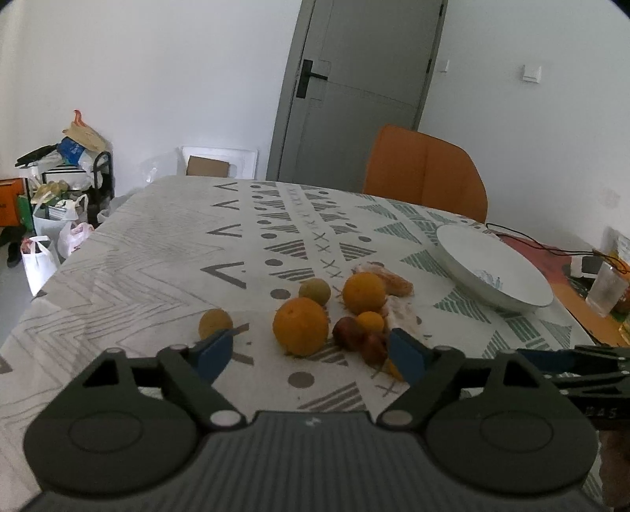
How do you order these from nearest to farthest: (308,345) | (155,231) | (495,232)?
(308,345)
(155,231)
(495,232)

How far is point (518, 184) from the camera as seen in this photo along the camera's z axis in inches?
37.39

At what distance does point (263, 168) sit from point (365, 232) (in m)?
1.410

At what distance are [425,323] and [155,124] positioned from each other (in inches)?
68.30

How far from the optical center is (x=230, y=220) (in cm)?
36.7

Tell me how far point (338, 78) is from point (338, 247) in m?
1.499

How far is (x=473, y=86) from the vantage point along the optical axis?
1.142 meters

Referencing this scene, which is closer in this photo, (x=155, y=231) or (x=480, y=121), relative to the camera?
(x=155, y=231)

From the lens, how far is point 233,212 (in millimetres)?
390

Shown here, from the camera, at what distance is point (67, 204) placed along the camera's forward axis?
3.613 feet

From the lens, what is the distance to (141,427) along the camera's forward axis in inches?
1.95

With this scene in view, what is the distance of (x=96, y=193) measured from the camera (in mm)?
1311

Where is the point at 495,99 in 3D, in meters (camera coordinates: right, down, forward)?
(0.855, -0.769, 1.015)

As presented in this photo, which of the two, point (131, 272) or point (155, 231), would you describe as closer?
point (131, 272)

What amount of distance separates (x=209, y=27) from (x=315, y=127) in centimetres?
87.7

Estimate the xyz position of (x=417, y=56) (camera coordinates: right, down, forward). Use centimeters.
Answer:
(64.8, -127.9, 139.8)

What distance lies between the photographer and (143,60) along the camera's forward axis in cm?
114.9

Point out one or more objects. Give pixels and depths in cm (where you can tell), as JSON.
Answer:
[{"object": "patterned tablecloth", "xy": [158, 252], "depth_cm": 27.6}, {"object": "green fruit", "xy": [314, 291]}, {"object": "small brown fruit", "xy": [215, 323]}, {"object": "glass", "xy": [606, 289]}, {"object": "grey door", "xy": [354, 90], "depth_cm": 149.0}, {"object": "orange chair", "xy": [425, 173], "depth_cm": 86.1}]
